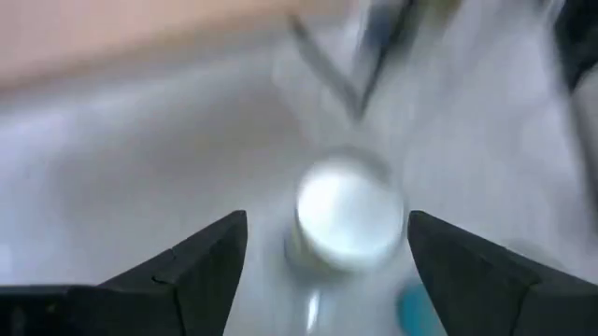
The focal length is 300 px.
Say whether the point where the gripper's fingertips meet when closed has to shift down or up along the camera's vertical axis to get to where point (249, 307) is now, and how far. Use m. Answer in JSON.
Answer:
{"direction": "down", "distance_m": 0.087}

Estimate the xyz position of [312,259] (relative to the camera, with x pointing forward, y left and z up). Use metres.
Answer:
(0.178, -0.006, -0.052)

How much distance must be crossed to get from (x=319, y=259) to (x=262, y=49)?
0.270 meters

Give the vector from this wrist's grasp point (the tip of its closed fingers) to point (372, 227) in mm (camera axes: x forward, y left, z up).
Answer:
(61, -30, -13)

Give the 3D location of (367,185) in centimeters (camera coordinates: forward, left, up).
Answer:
(18.4, -4.0, -0.9)

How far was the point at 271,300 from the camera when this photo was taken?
23.7cm

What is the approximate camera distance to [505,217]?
0.294m

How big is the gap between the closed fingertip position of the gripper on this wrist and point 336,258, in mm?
60

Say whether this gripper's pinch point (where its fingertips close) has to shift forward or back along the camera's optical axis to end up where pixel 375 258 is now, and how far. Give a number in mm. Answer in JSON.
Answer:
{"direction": "forward", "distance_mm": 53}

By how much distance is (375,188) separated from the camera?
0.602 feet

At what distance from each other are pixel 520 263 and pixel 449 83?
0.350 m

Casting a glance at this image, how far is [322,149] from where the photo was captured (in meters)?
0.303

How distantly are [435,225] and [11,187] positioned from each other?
32.3 centimetres

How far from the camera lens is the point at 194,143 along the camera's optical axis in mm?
288

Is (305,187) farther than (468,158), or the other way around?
(468,158)

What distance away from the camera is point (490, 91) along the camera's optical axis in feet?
1.211

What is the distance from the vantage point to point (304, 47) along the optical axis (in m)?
0.362

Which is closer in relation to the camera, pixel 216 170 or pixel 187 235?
pixel 187 235

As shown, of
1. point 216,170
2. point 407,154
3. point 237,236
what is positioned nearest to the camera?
point 237,236

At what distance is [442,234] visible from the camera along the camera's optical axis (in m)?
0.084

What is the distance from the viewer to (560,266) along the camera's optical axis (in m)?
0.278

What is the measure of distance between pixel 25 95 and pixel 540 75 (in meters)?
0.591

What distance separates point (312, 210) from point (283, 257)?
0.319 feet

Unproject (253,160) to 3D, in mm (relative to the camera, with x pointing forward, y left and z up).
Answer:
(288, 46, 10)

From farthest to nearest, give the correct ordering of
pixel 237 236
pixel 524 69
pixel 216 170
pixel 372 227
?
pixel 524 69 > pixel 216 170 > pixel 372 227 > pixel 237 236

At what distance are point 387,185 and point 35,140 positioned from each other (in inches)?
12.02

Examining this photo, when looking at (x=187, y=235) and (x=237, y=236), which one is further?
(x=187, y=235)
